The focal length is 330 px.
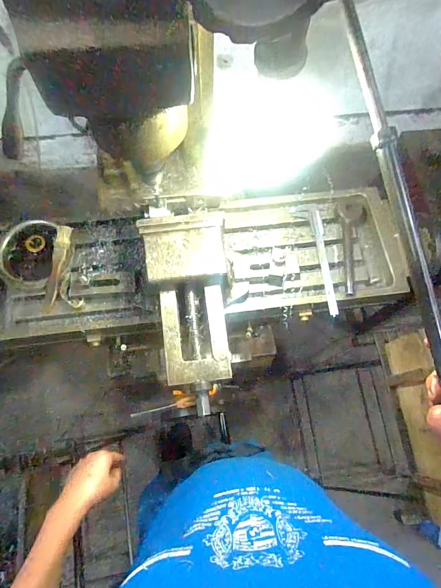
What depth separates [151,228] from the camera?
521mm

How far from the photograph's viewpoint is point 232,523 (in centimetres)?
28.7

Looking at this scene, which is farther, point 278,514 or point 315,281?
point 315,281

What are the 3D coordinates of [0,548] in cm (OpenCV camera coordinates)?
(-43.9, 50.6, 60.3)

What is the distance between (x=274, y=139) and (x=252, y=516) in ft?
2.184

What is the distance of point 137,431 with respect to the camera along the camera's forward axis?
929 millimetres

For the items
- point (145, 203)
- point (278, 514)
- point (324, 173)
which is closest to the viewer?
point (278, 514)

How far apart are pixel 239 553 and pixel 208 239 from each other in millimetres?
408

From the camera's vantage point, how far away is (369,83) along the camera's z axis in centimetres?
30.1

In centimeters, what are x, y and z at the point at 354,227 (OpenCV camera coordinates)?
(26.8, -13.0, 68.0)

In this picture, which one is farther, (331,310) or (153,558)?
(331,310)

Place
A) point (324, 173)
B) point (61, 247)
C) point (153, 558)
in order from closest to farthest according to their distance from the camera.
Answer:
point (153, 558)
point (61, 247)
point (324, 173)

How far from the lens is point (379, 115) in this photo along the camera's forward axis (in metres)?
0.299

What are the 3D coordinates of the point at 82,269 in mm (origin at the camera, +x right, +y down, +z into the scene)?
(-255, -42, 619)

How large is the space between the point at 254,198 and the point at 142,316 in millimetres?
342

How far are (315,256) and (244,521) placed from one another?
0.492 metres

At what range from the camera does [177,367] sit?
1.555 feet

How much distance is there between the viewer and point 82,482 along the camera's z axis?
44.8 centimetres

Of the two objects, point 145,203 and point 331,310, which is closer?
point 145,203

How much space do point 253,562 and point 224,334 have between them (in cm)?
30.4

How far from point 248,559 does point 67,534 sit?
0.968ft

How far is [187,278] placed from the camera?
0.505 m

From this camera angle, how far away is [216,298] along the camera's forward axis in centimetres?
51.7
